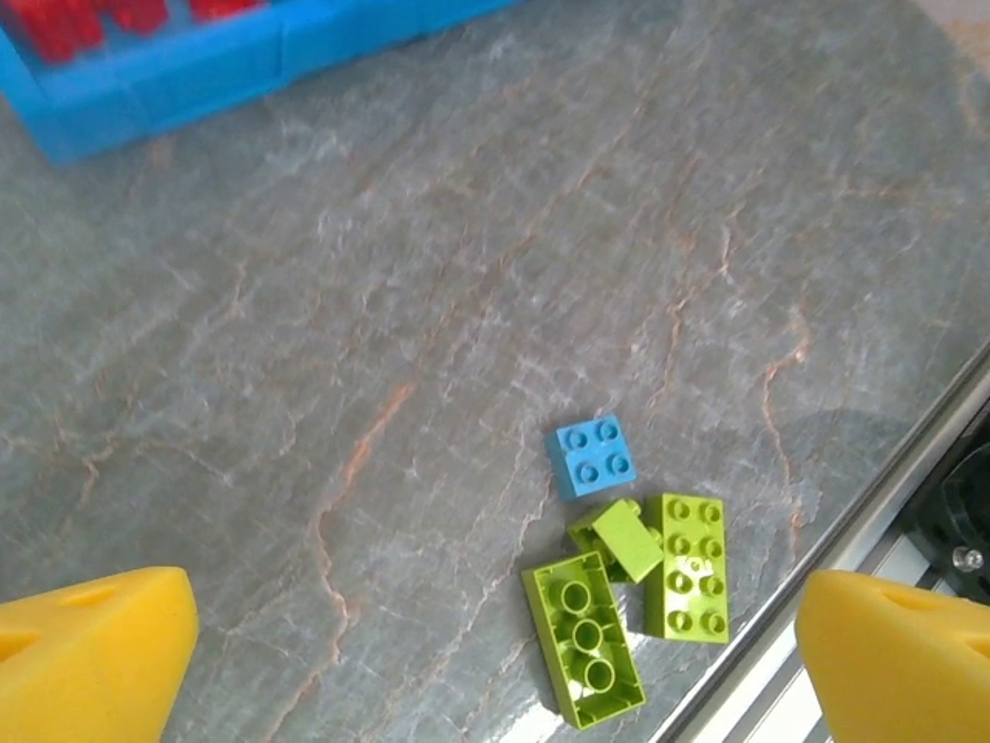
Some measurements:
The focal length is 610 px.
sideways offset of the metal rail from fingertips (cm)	20.2 right
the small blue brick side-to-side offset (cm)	4.6 right
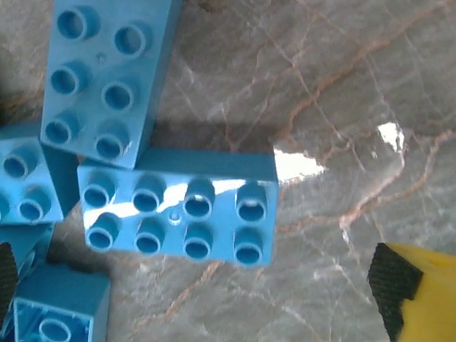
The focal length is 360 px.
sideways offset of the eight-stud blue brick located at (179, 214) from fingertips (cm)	0.4 left
